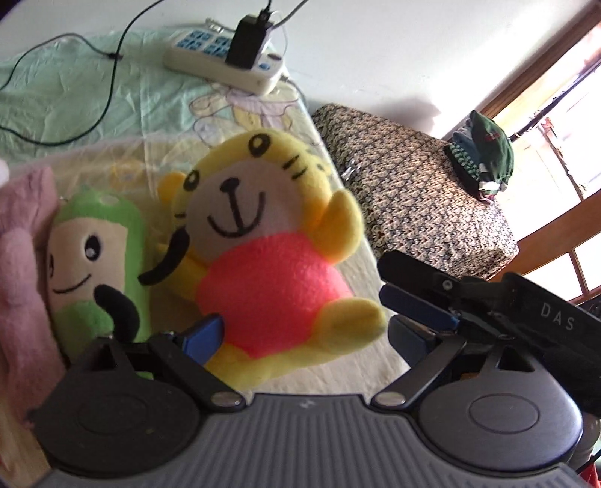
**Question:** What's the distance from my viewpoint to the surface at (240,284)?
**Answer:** Close to 0.149 m.

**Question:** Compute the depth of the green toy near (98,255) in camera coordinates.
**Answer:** It's roughly 0.113 m from the lens.

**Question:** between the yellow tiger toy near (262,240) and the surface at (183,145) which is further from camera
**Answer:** It would be the surface at (183,145).

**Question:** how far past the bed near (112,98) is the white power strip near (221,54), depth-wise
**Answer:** I'd say 0.060 m.

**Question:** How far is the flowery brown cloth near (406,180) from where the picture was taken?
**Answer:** 0.627 m, roughly.

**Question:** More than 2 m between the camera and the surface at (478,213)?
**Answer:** no

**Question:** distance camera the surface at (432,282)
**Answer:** I'd estimate 0.126 m.

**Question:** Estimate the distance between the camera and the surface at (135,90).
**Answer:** About 0.245 m from the camera.

